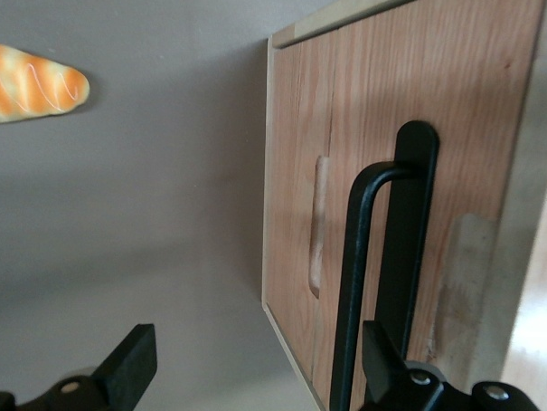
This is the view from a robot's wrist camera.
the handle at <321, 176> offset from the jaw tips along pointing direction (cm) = 13.0
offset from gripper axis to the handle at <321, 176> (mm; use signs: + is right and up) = (+44, +50)
